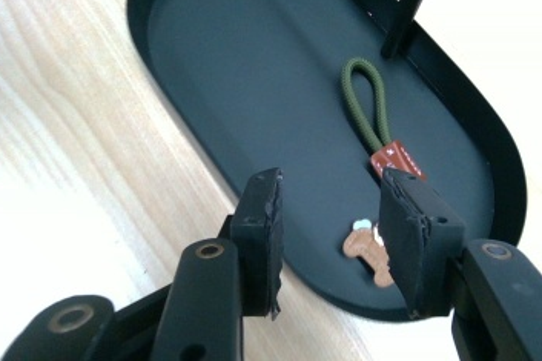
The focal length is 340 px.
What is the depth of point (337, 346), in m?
0.198
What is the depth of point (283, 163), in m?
0.220
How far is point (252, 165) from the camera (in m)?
0.220
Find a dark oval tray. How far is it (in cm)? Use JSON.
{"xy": [246, 52], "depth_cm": 23.6}
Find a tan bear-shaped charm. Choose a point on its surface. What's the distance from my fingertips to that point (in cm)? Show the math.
Where the fingertips would meet: at (329, 195), depth ≈ 11.2 cm
Tan bear-shaped charm: at (361, 246), depth ≈ 19.9 cm
Forward = object depth - fingertip depth = 19.9 - 11.2 = 8.7 cm
Right of the fingertips ≈ 2.6 cm
Down from the fingertips ≈ 3.5 cm
Distance = √(forward² + right² + down²) = √(8.7² + 2.6² + 3.5²) = 9.7 cm
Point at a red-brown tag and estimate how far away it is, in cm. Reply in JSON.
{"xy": [390, 157], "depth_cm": 21.3}
